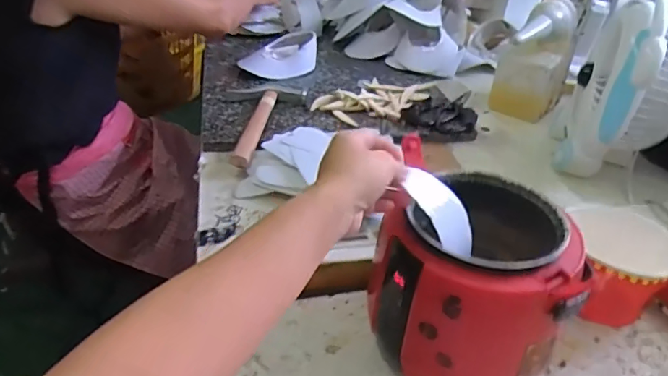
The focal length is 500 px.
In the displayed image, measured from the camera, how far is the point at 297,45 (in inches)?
41.03

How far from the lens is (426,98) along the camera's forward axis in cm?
92.0

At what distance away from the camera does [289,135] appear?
29.75 inches

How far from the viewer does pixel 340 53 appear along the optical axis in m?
1.158

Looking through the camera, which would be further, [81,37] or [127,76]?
[127,76]

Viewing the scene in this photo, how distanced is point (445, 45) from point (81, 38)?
70.9cm

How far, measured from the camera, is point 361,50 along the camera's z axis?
116.4 cm

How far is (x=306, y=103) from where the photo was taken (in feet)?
2.948

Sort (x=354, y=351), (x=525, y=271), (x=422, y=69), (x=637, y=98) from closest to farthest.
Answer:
(x=525, y=271), (x=354, y=351), (x=637, y=98), (x=422, y=69)

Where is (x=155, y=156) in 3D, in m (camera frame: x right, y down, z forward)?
(-0.369, -0.065, 1.045)

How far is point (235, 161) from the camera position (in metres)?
0.712

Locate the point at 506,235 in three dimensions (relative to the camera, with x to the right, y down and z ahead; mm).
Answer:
(174, 48, 509)

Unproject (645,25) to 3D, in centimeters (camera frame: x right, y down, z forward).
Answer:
(42.5, -22.1, 68.8)

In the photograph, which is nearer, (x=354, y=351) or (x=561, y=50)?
(x=354, y=351)

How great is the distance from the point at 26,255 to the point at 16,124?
25.9 centimetres

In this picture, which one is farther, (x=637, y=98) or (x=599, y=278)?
(x=637, y=98)

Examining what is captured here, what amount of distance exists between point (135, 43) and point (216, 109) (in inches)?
25.80

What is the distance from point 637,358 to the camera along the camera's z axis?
1.747 ft

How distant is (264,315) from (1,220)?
74.57 inches

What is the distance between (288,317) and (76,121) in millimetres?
601

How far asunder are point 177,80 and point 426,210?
1324 millimetres

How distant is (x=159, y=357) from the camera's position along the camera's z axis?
249 millimetres

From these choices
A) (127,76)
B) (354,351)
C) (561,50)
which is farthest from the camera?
(127,76)
